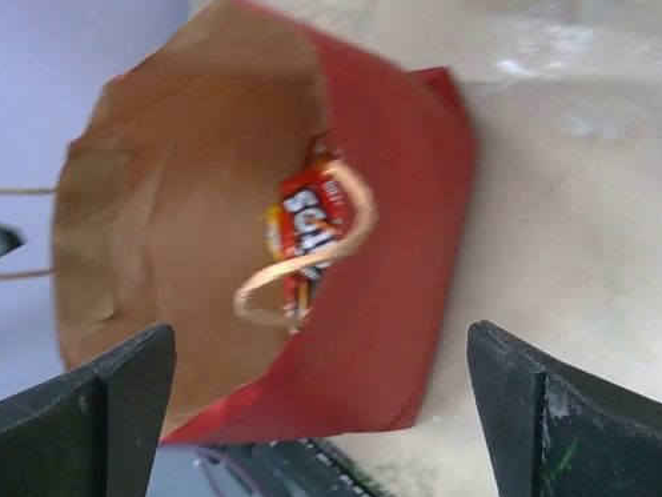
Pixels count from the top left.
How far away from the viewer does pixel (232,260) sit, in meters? About 0.466 meters from the camera.
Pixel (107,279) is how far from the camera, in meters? It's about 0.405 meters away.
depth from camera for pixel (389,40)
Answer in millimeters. Pixel (389,40) sits about 491 millimeters away.
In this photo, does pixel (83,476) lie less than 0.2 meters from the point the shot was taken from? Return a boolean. True
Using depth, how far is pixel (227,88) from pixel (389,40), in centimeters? They're about 17.7 centimeters apart.
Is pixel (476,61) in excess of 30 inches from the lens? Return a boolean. False
